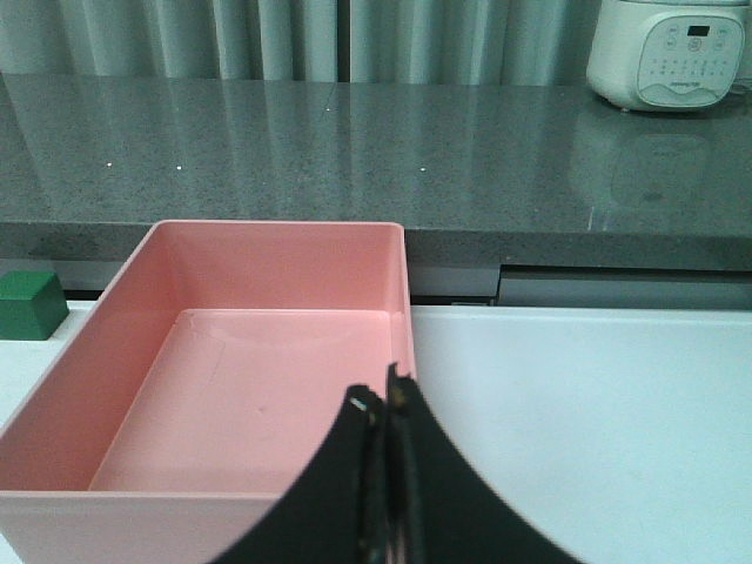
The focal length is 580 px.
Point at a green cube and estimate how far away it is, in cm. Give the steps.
Location: (32, 300)
Edges: (34, 272), (34, 340)
Apparent size = 340 − 272 = 68 px
Real size ≈ 6.7 cm
Distance = focal length × real size ÷ apparent size = 580 × 6.7 ÷ 68 = 57.1 cm
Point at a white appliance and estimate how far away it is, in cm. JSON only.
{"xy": [664, 55], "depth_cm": 88.0}
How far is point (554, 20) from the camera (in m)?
1.081
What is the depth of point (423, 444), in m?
0.087
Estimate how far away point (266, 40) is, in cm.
111.5
